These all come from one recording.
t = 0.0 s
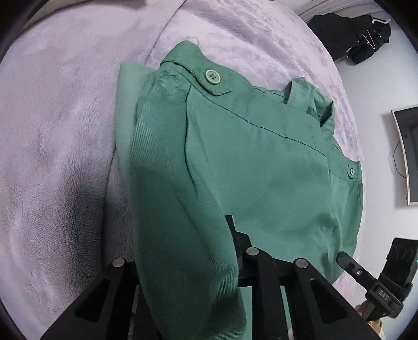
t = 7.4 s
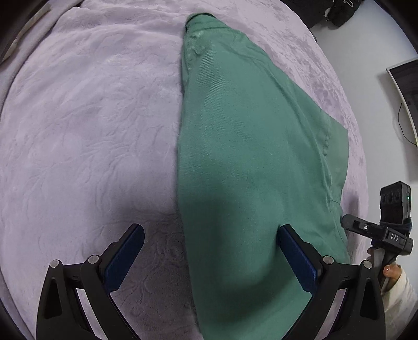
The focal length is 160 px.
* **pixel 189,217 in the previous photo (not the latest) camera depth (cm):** 9
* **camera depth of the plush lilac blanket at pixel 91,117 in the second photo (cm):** 11
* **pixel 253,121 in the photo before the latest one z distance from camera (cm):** 14
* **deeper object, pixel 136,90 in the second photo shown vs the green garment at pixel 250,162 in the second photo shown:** pixel 136,90 in the second photo shown
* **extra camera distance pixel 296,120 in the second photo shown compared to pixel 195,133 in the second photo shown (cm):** 3
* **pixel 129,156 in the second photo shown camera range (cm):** 12
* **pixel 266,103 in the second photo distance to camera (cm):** 11
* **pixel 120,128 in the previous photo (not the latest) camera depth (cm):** 9
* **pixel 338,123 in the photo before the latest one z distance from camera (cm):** 29
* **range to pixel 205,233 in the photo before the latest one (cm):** 8
